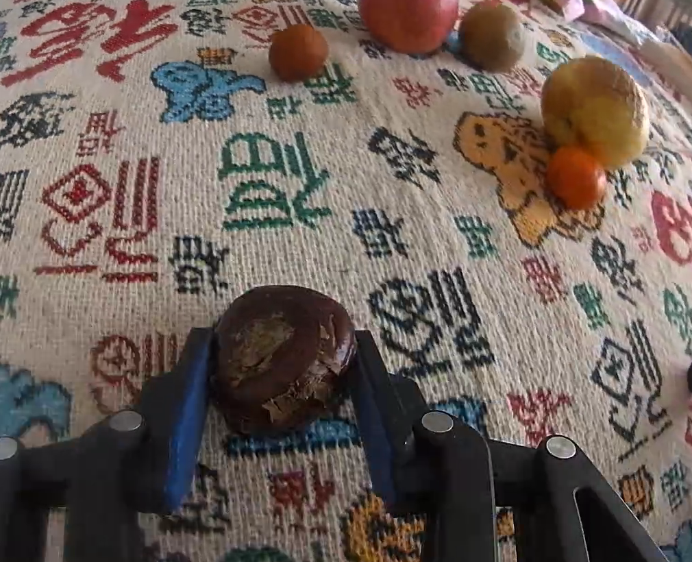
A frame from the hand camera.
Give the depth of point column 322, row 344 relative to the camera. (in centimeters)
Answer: 10.5 centimeters from the camera.
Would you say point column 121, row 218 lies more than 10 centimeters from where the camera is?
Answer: yes
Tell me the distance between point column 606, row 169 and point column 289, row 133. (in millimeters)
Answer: Straight line: 172 millimeters.
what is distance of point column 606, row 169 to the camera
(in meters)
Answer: Close to 0.197 meters.
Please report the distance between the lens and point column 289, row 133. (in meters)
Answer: Approximately 0.182 meters.
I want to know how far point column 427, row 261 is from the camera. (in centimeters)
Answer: Estimated at 16.0 centimeters.
